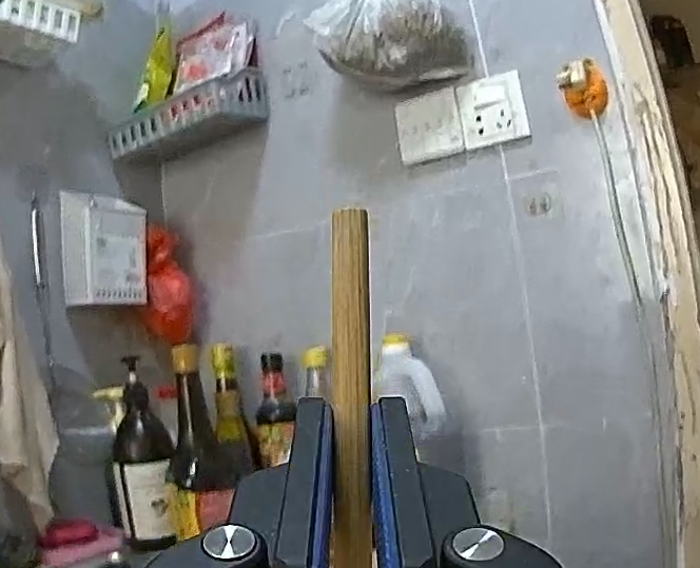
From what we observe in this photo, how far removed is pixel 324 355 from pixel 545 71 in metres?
0.464

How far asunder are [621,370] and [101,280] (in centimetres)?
68.5

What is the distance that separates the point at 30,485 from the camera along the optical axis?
2.333 feet

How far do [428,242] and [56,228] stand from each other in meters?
0.532

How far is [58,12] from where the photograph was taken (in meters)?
0.773

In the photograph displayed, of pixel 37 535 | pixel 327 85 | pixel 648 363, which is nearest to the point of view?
pixel 648 363

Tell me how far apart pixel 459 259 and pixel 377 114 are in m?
0.230

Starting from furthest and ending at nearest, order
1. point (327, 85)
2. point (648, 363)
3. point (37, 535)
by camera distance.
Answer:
point (327, 85) → point (37, 535) → point (648, 363)

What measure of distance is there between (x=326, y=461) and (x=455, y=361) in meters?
0.709

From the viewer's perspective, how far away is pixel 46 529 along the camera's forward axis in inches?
29.29

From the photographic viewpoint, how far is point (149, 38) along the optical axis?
1.084m

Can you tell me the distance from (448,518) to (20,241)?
0.879 m

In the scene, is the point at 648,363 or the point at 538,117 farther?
the point at 538,117

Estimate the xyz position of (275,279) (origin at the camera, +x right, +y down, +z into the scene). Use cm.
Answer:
(-10.8, -0.6, 94.1)

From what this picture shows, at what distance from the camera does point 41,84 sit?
879mm

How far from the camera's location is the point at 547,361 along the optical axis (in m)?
0.736

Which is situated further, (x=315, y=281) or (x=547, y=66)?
(x=315, y=281)

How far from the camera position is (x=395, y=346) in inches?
30.31

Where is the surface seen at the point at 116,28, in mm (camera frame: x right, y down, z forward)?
(-409, -442, 1019)

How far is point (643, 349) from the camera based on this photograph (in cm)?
68.0

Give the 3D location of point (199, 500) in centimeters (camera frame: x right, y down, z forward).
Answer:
(-17.7, 25.8, 72.9)

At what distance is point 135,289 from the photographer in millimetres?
912
